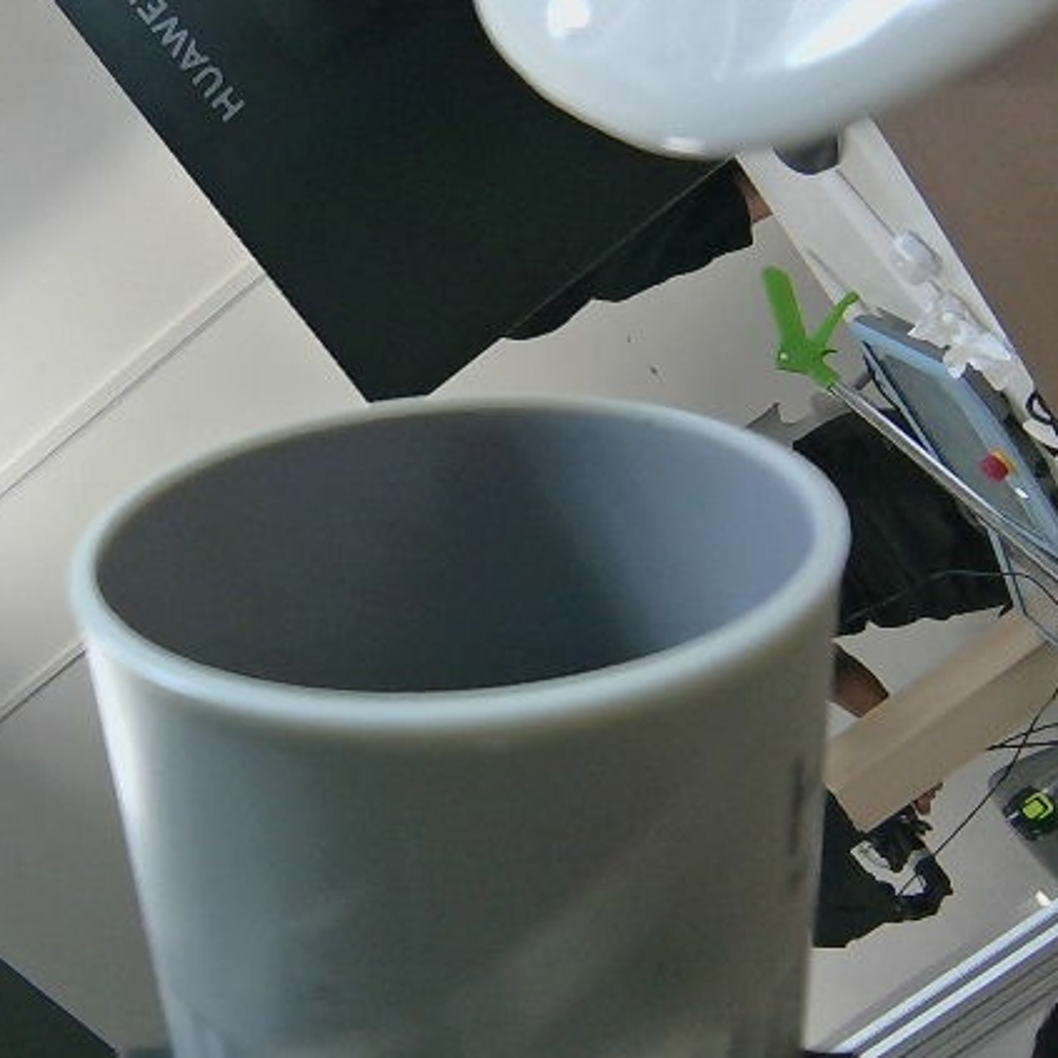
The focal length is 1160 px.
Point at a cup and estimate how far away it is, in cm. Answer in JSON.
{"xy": [426, 606], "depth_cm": 14.6}
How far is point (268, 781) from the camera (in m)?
0.090
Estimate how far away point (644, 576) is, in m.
0.137
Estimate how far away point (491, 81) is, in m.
0.720
